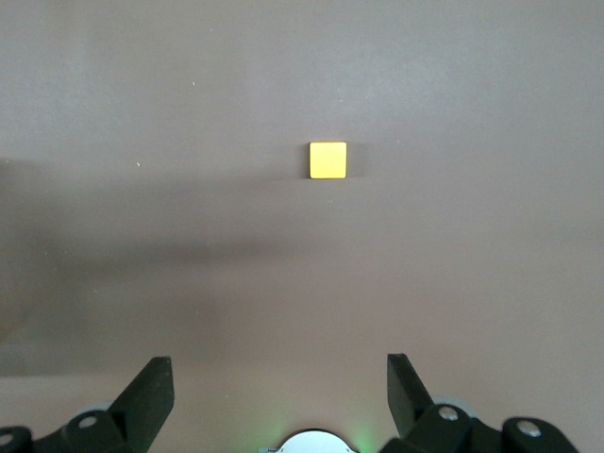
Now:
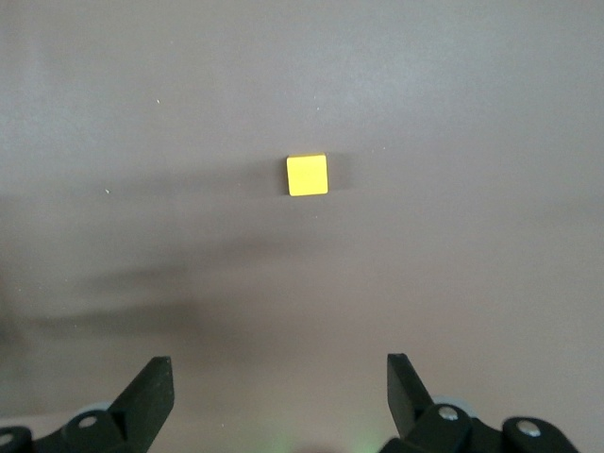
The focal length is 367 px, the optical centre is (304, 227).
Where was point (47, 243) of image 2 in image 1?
[76, 211]
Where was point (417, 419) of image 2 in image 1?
on the gripper
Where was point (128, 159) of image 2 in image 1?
[161, 136]
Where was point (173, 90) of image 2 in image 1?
[209, 74]
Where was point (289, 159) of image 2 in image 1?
[312, 144]
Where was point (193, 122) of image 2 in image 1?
[225, 105]
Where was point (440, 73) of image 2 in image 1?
[454, 75]
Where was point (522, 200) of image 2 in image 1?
[520, 197]
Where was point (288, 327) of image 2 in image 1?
[297, 303]
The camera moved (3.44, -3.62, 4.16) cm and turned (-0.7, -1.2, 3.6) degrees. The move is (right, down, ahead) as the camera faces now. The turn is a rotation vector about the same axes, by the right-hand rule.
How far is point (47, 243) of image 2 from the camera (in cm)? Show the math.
Match in image 1: (76, 211)
Lens distortion: small
Corrected for the turn = (76, 211) rotated by (0.7, 1.2, -3.6) degrees = (86, 221)
Parallax in x = 86 − 47 = 39 px
Pixels from centre = 86 − 304 = -218 px
Depth = (focal length × move right − pixels from centre × move ahead) / parallax = (367 × 3.44 − (-218) × 4.16) / 39 = (1262.48 − (-906.88)) / 39 = 2169.36 / 39 = 55.6 cm
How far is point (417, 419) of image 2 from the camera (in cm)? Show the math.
Match in image 1: it moves with the camera, so can't triangulate
Depth by eye ≈ 11.4 cm
